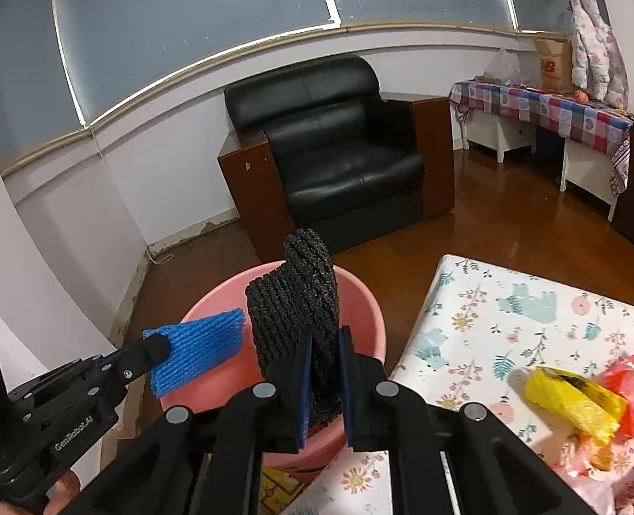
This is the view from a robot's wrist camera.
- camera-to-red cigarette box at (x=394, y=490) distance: not found
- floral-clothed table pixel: (x=488, y=312)
